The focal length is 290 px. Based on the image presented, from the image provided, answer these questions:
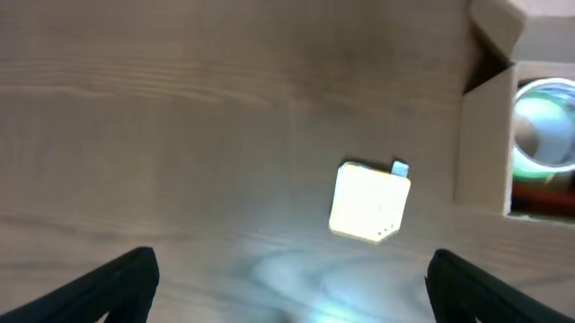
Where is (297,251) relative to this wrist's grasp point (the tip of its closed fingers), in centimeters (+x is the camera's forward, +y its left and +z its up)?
(27.4, -1.2, -8.1)

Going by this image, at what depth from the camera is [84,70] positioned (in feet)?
1.41

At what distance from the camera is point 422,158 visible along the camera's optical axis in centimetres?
37.1

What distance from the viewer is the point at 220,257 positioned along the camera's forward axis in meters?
0.38

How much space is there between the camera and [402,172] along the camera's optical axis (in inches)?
14.51

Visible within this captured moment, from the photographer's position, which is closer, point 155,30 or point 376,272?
point 376,272

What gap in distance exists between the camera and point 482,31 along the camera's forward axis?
1.267 ft

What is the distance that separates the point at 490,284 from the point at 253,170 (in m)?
0.33

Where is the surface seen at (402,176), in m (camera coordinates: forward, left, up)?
(0.367, -0.142, -0.019)

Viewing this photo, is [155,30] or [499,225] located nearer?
[499,225]

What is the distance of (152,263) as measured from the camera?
0.10 m

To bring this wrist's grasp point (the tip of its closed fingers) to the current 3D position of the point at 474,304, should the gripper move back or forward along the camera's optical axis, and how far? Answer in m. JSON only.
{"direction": "back", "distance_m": 0.024}

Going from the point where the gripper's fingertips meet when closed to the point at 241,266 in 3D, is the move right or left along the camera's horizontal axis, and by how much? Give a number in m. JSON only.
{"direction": "left", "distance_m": 0.061}

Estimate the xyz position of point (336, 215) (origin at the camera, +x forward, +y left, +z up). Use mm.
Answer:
(358, -58, -67)

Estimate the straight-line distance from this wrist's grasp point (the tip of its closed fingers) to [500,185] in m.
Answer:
0.25

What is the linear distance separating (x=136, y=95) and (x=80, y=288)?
410 millimetres

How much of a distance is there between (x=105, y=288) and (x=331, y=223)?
0.31 meters

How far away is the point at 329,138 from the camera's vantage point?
15.15 inches

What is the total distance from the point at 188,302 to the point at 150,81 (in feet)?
1.01

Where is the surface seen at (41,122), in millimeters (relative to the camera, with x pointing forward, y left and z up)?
(423, 363, 57)

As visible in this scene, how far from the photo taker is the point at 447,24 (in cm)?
39.2

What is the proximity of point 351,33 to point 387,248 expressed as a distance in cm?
29.1

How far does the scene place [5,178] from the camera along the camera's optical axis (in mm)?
415

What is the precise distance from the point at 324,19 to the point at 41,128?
0.44 metres
